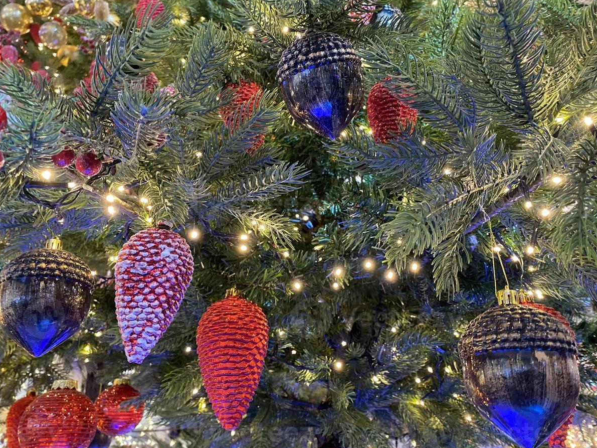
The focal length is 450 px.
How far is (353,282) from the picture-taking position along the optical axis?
705 millimetres

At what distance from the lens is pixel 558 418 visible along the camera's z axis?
36 centimetres

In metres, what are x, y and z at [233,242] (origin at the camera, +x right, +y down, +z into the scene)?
(-0.09, 0.02, 0.60)

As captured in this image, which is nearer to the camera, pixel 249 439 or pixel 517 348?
pixel 517 348

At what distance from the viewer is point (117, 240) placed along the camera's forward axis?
684mm

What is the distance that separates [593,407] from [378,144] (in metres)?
0.61

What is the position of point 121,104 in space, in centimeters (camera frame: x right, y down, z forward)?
(-14, -10, 36)

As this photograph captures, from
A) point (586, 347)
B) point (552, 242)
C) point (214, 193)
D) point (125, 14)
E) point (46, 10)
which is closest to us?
point (552, 242)

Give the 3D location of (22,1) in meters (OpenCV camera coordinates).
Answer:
(-0.81, -0.65, 1.33)

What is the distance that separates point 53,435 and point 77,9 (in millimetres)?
1032

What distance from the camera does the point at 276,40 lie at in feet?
1.82

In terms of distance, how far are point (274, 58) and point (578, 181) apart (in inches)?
16.4

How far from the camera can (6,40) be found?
49.3 inches

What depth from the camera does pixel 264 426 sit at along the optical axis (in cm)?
71

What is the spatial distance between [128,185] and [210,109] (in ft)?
0.39

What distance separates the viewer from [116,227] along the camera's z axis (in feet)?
1.96

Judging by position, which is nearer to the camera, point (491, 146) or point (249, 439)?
point (491, 146)

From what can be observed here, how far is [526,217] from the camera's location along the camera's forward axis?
502 millimetres

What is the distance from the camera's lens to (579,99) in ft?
1.12

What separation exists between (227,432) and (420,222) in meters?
0.64

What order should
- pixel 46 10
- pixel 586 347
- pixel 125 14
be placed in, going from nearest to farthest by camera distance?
1. pixel 586 347
2. pixel 125 14
3. pixel 46 10

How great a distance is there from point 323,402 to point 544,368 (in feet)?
1.68
